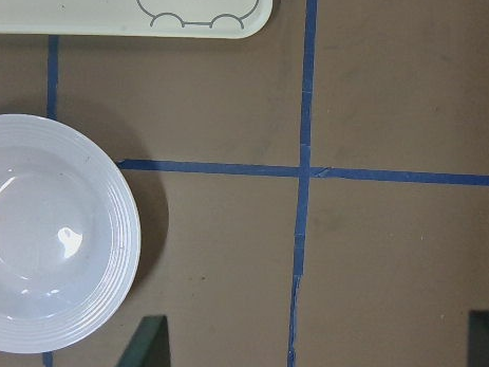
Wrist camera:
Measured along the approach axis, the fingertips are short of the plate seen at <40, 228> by 31.4 cm.
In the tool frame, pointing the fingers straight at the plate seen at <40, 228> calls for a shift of 24.6 cm to the left and 5.1 cm down.
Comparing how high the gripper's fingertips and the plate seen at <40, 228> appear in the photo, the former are lower.
